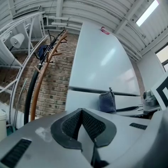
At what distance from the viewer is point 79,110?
98 mm

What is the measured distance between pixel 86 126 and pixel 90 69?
17.6 cm

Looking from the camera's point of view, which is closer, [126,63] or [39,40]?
[126,63]

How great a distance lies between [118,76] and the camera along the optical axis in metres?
0.241

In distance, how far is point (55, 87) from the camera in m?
0.705

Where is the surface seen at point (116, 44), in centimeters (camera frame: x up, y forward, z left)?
(39.7, 42.6, -33.3)

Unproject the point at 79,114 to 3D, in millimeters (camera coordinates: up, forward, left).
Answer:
(-60, 98, 8)

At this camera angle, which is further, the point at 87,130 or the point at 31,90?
the point at 31,90

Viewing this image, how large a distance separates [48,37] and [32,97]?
1.449 m

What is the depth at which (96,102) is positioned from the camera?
16.4 cm

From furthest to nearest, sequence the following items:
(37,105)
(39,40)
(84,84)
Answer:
(39,40), (37,105), (84,84)

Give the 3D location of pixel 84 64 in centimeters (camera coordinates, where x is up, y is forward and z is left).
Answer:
(7.4, 19.8, -0.5)

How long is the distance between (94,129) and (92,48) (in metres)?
0.317

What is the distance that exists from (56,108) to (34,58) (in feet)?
3.149

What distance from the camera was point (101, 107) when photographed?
13.6 cm

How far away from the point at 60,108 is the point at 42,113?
0.798 ft

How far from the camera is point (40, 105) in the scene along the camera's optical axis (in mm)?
569

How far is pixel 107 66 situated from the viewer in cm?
23.6

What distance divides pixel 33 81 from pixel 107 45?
71.6 centimetres

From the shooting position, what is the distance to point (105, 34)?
1.387 ft

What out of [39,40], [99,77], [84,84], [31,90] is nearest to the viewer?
[84,84]

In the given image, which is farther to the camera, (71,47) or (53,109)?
(71,47)

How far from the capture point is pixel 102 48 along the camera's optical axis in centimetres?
28.3
